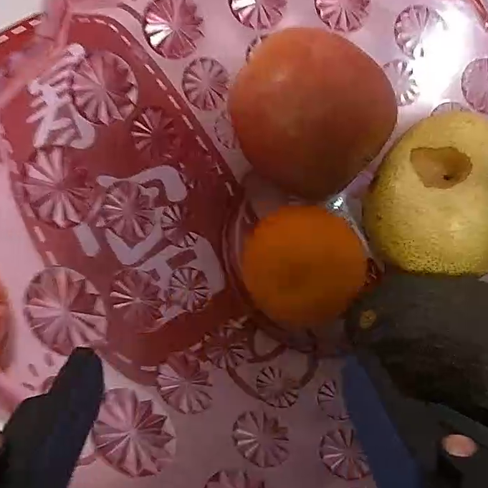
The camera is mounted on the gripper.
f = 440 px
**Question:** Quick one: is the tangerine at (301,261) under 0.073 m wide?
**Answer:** Yep

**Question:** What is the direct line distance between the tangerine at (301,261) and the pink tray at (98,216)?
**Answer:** Around 0.074 m

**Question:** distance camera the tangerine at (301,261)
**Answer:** Around 0.141 m

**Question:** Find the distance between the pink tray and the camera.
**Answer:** Around 0.158 m

